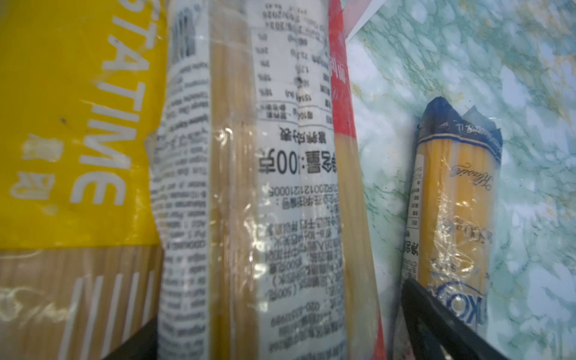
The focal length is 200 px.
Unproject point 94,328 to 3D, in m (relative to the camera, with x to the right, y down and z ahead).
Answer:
(-0.076, 0.052, 0.073)

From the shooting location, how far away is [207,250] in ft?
0.21

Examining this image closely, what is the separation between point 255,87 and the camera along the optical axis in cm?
7.4

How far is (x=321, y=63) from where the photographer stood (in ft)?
0.27

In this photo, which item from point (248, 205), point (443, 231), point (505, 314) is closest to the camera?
point (248, 205)

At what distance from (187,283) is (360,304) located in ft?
0.28

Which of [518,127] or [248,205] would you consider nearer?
[248,205]

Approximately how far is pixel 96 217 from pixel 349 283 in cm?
11.3

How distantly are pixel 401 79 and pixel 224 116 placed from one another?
163 mm

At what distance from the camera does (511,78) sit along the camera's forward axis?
0.743 feet

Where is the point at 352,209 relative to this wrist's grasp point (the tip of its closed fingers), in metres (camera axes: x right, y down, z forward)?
(0.028, -0.032, 0.017)

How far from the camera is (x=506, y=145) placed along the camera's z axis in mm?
210

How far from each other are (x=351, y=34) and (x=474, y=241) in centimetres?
16.6

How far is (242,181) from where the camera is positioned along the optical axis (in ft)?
0.22

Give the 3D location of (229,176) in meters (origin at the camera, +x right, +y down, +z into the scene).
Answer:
(-0.025, 0.001, 0.068)

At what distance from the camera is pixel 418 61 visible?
0.600 feet

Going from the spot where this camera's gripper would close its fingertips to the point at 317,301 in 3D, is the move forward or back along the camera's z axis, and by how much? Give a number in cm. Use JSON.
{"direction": "back", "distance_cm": 2.1}

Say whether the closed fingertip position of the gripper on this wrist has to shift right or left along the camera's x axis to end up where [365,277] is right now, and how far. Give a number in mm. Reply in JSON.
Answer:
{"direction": "right", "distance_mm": 35}

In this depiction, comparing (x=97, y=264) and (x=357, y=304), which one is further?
(x=357, y=304)

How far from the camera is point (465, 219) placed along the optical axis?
133mm

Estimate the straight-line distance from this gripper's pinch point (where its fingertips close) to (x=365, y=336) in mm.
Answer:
43

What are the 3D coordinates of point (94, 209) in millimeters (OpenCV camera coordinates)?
(-81, 13, 78)

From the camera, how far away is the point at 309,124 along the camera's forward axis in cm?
8.0

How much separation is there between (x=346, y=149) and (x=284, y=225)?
6.1 cm

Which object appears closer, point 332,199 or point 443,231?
point 332,199

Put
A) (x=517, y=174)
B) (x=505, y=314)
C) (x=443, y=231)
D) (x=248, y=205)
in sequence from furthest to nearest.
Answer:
(x=517, y=174) > (x=505, y=314) > (x=443, y=231) > (x=248, y=205)

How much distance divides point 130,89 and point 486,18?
1.103 feet
